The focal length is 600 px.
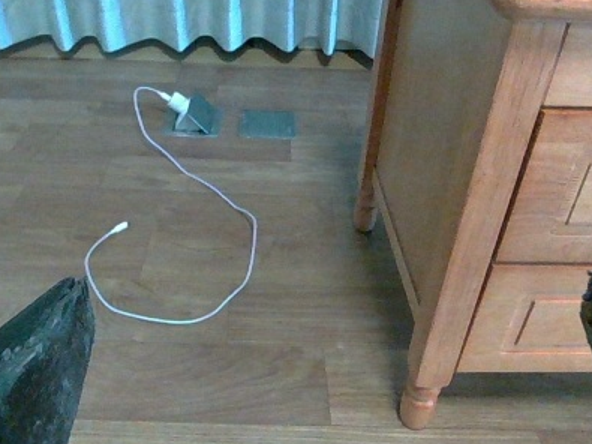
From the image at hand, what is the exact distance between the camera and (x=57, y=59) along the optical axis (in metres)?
1.519

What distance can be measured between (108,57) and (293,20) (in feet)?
1.631

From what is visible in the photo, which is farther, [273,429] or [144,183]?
[144,183]

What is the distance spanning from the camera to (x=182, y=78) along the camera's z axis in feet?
4.763

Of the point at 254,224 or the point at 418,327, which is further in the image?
the point at 254,224

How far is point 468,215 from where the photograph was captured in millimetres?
493

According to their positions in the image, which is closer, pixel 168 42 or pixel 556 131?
pixel 556 131

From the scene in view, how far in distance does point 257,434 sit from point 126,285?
308 mm

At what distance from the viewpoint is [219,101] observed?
4.464ft

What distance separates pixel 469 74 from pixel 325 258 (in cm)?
50.1

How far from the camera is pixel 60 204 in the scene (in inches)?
39.95

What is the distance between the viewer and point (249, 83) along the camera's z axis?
57.20 inches

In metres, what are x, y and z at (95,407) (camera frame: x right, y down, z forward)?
(-0.236, 0.217, 0.704)

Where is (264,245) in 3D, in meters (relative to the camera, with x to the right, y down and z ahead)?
(-0.051, 0.036, 0.957)

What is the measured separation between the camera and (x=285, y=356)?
2.564 feet

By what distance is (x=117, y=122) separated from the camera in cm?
125.5

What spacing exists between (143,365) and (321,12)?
3.518 feet

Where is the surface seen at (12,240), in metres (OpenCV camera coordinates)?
(-0.452, 0.030, 0.935)

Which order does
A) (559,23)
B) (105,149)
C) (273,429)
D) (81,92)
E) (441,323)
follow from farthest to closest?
1. (81,92)
2. (105,149)
3. (273,429)
4. (441,323)
5. (559,23)

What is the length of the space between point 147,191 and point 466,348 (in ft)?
2.142

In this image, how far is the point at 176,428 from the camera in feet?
2.260

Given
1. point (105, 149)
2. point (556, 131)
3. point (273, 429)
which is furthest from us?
point (105, 149)

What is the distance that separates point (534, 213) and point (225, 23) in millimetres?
1191
